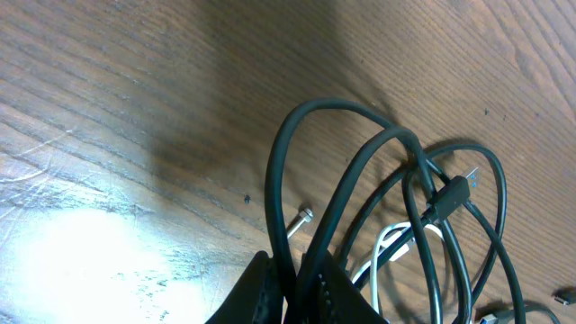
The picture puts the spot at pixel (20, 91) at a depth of 109 mm.
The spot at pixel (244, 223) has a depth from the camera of 146 mm.
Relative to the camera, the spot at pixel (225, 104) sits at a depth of 137 mm.
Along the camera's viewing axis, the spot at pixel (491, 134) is 207 mm out.
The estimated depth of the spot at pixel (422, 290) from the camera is 197 mm.
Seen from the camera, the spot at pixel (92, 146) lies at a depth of 119 mm.
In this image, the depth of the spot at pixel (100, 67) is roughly 117 mm.
